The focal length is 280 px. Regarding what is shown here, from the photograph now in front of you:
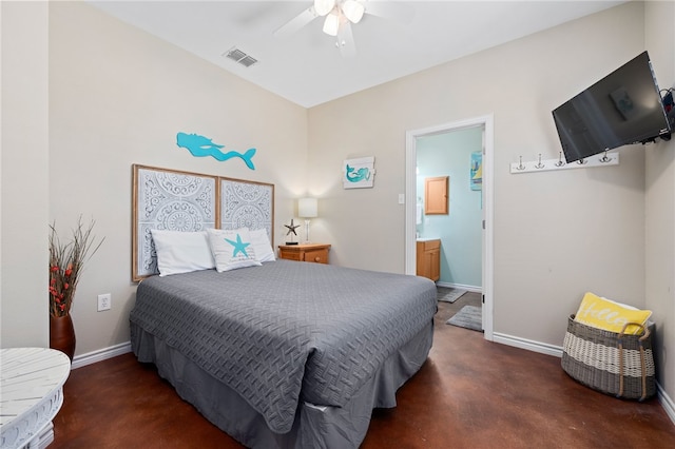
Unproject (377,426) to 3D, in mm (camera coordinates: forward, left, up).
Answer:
(1432, -205, -1049)

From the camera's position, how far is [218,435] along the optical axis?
1.37m

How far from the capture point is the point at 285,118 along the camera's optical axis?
3643mm

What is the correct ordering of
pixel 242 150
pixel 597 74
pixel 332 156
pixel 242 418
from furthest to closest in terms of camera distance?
pixel 332 156 > pixel 242 150 > pixel 597 74 > pixel 242 418

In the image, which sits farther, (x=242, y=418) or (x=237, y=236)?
(x=237, y=236)

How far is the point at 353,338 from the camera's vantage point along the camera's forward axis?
3.83 feet

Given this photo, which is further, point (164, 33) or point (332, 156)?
point (332, 156)

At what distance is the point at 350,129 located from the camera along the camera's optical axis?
3520 millimetres

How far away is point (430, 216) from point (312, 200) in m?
2.20

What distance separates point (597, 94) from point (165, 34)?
131 inches

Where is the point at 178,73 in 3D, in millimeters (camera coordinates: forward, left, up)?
(2562, 1476, 1407)

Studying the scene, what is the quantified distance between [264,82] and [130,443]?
3307 mm

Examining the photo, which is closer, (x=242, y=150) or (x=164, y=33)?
(x=164, y=33)

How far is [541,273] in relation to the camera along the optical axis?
232 centimetres

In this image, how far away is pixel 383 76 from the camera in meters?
3.08

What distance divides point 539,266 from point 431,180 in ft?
8.48

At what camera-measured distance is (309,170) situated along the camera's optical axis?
13.0ft

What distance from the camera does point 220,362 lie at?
4.27 feet

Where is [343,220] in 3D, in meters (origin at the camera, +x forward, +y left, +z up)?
(3.59, -0.08, 0.05)

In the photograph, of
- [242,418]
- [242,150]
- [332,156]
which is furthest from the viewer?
[332,156]

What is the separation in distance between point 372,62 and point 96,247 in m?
2.92

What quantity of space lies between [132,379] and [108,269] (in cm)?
86

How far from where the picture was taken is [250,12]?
214 cm
